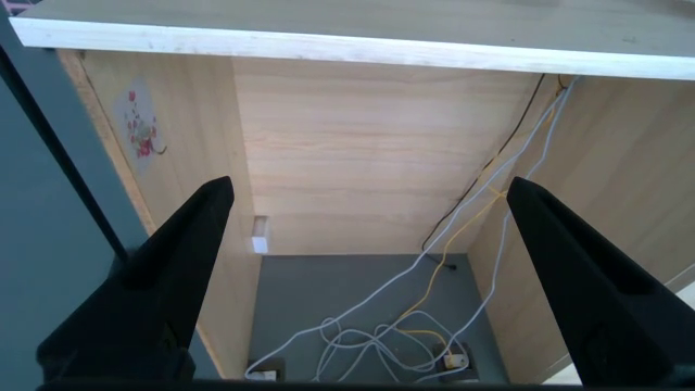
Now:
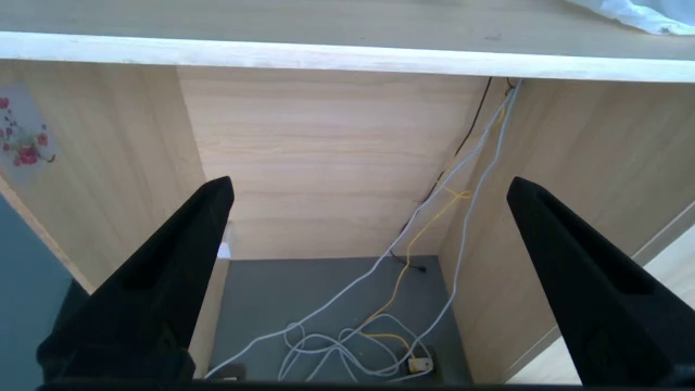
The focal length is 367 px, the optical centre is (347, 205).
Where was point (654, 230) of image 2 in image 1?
out of view
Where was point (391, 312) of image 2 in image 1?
[424, 309]
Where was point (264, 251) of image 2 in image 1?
[297, 247]
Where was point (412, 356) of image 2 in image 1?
[448, 353]
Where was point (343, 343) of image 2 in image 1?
[379, 339]
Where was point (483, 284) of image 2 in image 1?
[523, 281]
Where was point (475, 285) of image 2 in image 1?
[512, 282]
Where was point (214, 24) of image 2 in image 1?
[373, 20]
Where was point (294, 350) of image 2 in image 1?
[331, 345]
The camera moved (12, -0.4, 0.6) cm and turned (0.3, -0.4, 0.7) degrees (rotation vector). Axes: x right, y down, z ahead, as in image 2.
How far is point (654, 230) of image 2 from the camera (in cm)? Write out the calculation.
Match in image 1: out of view, so can't triangulate
Depth by eye ≈ 52.1 cm
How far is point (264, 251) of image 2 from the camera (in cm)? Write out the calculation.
Match in image 1: (297, 247)
Lens distortion: small
With the camera's turn undone = (297, 247) rotated by (-0.3, 0.4, -0.7) degrees = (300, 250)
Parallax in x = 300 − 264 = 36 px
Pixels from centre = 300 − 347 = -47 px
Depth = (focal length × move right − pixels from centre × move ahead) / parallax = (367 × 12 − (-47) × 0.6) / 36 = (4404 − (-28.2)) / 36 = 4432.2 / 36 = 123.1 cm
